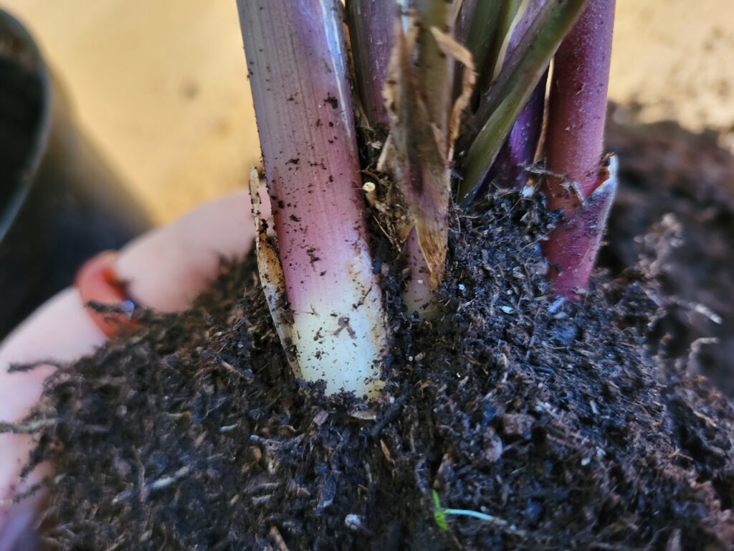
Find the distance between the dried leaf sheath at pixel (424, 153) and the camera. (in m) Round it. Digits only. 0.12
Tell me how wide the dried leaf sheath at pixel (424, 153) is. (in m) Round it. Digits only. 0.01
Could you estimate how far the green sprout at pixel (466, 513) is from the camera (m)? Round it. Digits only. 0.12
